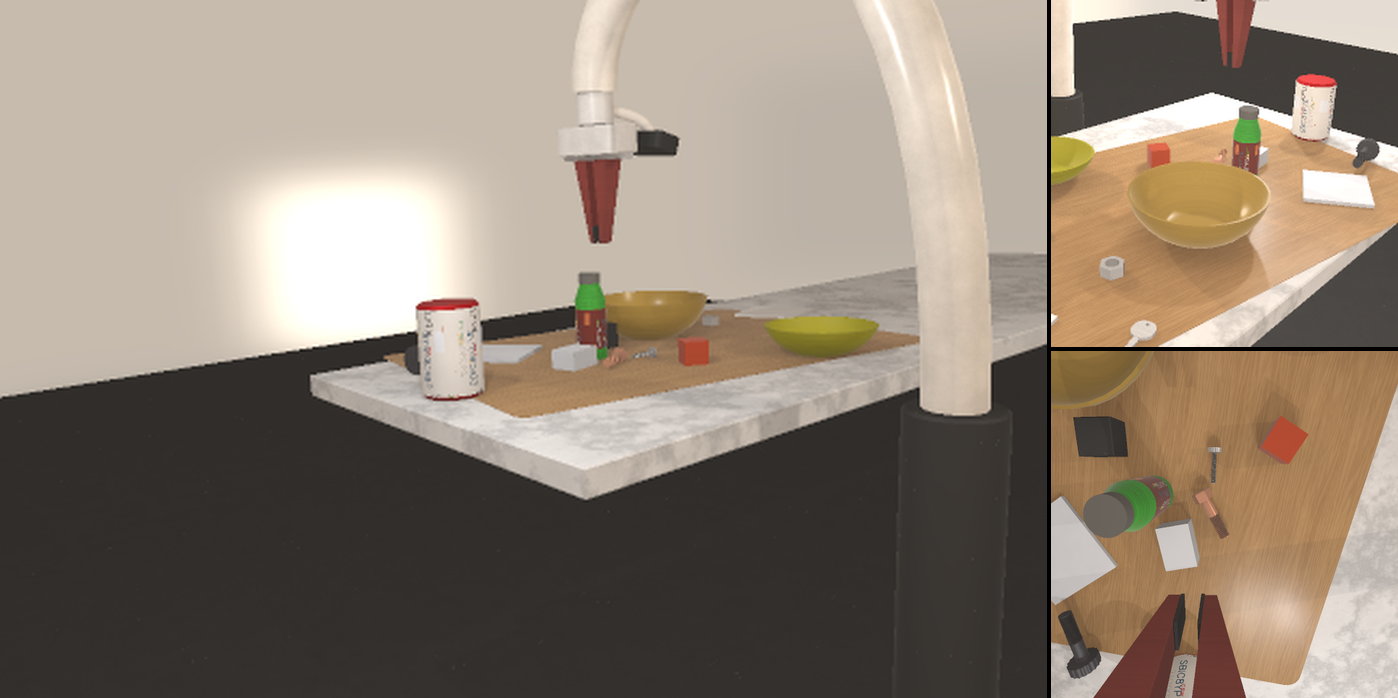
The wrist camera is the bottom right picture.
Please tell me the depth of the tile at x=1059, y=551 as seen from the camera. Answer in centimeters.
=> 28.1
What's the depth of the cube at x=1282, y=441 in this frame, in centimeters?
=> 22.5
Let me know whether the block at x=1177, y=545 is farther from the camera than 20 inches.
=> No
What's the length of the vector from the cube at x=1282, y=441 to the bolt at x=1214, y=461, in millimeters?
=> 71
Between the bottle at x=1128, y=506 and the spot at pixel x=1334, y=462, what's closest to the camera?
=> bottle at x=1128, y=506
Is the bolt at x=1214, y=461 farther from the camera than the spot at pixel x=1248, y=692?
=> No
